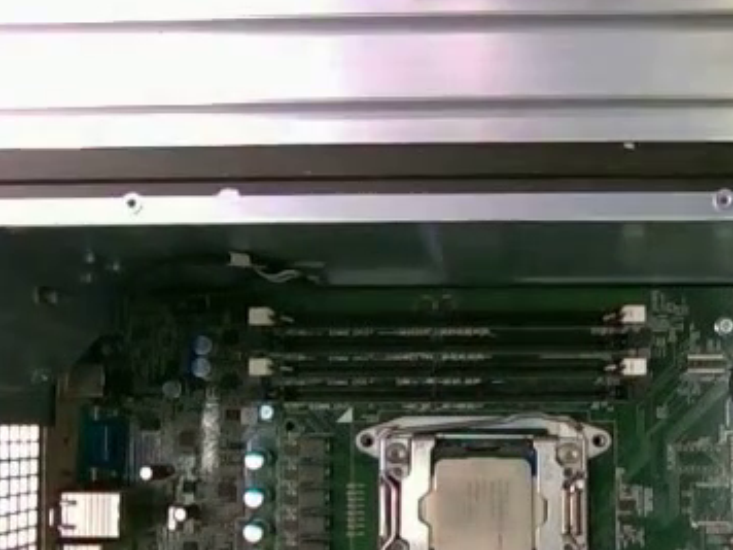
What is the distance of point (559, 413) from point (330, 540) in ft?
0.348

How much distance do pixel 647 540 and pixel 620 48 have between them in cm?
21.8

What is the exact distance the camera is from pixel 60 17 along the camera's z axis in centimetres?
40.6

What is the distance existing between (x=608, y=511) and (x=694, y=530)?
36 millimetres

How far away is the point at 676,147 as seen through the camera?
0.184 m

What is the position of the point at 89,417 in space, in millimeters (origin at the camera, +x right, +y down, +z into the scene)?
(-111, 58, 342)

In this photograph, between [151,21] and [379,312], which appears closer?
[379,312]

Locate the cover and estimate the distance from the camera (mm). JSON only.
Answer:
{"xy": [569, 513], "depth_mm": 309}

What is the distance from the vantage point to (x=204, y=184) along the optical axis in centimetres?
20.0

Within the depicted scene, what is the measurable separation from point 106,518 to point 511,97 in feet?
0.806

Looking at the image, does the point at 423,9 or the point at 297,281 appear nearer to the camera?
the point at 297,281

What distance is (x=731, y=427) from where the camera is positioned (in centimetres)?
31.1

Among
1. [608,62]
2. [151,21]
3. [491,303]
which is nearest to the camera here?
[491,303]

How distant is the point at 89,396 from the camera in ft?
1.072

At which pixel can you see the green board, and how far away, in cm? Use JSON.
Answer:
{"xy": [682, 538], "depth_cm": 30.6}

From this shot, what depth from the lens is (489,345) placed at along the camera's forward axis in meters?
0.329

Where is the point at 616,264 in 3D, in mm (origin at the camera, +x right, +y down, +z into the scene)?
(91, -4, 290)

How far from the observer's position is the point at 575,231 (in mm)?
245

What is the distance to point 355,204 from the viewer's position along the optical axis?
19.4 cm
